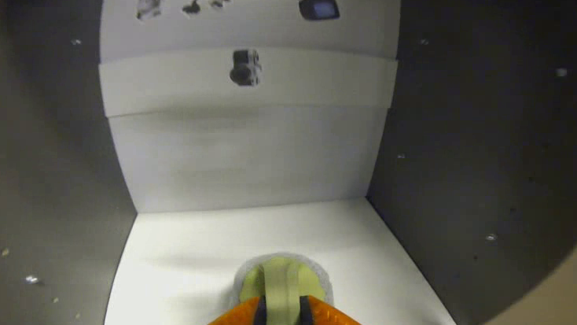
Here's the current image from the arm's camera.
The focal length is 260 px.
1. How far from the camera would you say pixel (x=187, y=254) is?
Its depth is about 29.2 centimeters.
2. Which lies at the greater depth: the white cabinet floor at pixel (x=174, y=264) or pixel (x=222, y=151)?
Pixel (x=222, y=151), by depth.
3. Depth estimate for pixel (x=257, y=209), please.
40.0 centimeters from the camera.
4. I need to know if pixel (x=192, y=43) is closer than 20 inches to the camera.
yes
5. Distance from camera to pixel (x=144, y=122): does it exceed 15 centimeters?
yes
